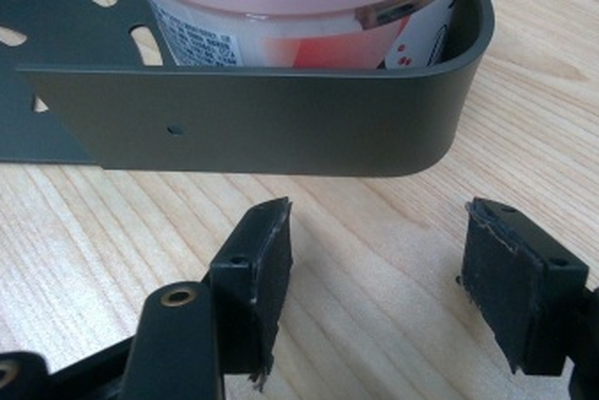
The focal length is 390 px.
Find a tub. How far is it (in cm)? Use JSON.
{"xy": [304, 27], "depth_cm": 8.5}
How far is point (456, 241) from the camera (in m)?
0.114
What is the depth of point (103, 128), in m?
0.110
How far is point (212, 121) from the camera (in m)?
0.105
